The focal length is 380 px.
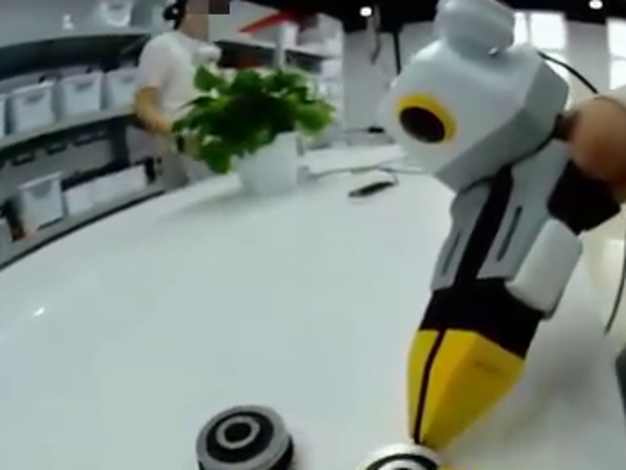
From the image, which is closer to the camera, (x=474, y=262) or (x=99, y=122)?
(x=474, y=262)

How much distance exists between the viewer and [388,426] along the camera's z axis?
158 millimetres

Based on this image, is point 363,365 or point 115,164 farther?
point 115,164

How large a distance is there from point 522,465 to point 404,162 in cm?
101.9

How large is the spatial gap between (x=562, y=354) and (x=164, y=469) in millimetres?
228

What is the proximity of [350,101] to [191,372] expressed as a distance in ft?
17.514

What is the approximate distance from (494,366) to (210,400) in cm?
15.3

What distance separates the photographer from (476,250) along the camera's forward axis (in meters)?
0.157

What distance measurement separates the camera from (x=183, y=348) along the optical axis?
0.846 feet

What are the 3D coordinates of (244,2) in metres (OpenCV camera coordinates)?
(-0.884, -2.579, 3.638)

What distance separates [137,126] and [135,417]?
3.007 m

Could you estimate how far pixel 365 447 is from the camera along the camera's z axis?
0.485 ft

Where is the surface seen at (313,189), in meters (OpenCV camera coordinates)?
(-0.002, -0.097, 0.806)

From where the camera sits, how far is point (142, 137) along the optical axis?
9.081 feet

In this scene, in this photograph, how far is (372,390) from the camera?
0.185 m

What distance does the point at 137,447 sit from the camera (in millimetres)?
166

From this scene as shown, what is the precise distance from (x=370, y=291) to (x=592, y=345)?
0.565ft

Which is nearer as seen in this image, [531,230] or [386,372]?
[531,230]

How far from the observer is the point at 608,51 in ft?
11.856

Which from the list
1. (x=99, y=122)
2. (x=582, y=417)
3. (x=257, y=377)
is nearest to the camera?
(x=582, y=417)

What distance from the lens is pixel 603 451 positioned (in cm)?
10.8

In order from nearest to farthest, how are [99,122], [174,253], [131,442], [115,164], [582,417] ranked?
[582,417] → [131,442] → [174,253] → [99,122] → [115,164]

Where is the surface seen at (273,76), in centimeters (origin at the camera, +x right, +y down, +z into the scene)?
(-10.0, -35.2, 79.5)
